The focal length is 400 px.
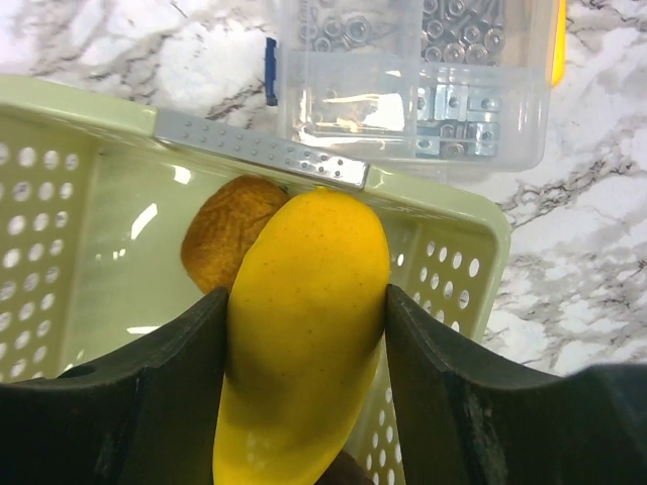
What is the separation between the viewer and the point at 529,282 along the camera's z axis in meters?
0.256

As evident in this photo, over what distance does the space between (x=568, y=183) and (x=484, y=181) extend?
0.056 meters

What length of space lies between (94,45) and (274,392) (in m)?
0.208

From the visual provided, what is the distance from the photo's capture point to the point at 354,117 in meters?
0.190

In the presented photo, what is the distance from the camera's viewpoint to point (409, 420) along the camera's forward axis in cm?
10.4

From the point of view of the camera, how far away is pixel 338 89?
189 mm

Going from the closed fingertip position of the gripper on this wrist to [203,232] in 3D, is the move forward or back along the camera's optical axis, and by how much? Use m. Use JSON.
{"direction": "forward", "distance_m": 0.040}

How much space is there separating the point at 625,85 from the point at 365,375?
250 millimetres

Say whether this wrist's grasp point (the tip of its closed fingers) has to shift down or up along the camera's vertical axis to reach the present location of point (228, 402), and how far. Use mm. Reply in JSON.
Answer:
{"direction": "down", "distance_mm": 30}

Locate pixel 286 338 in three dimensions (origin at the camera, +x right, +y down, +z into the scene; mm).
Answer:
(-12, 28, 118)

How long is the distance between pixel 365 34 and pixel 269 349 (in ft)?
0.600

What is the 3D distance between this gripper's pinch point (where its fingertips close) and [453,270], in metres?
0.081

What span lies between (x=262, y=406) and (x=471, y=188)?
183mm

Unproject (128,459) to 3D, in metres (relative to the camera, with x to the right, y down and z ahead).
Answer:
(-0.033, 0.036, 0.066)

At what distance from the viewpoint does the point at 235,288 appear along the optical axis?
0.129 meters

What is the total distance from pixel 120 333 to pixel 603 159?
316 millimetres

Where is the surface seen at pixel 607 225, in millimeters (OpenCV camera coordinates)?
(183, -12, 256)

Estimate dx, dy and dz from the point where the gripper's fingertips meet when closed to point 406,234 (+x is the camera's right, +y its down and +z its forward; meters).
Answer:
(0.055, -0.026, 0.091)

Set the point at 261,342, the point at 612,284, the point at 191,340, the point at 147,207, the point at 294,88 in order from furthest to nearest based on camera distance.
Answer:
the point at 612,284
the point at 147,207
the point at 294,88
the point at 261,342
the point at 191,340

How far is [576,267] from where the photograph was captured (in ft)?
0.847

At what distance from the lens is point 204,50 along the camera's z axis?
0.217m

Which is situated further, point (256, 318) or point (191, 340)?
point (256, 318)

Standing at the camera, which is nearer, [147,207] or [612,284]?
[147,207]

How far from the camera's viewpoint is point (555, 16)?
0.702 feet

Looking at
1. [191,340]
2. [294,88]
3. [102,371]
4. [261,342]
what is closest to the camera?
[102,371]

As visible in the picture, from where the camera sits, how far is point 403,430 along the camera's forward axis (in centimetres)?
11.2

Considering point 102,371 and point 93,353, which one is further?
point 93,353
